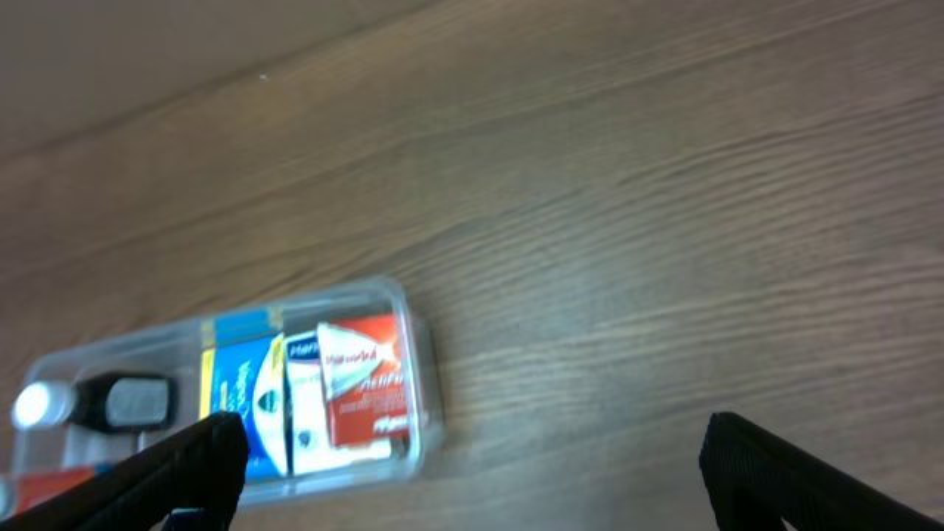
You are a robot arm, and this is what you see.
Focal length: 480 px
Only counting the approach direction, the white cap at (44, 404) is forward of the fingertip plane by 19.9 cm.
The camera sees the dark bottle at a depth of 39.6 cm.
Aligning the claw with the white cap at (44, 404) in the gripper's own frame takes 31.2 cm left and 16.8 cm down.
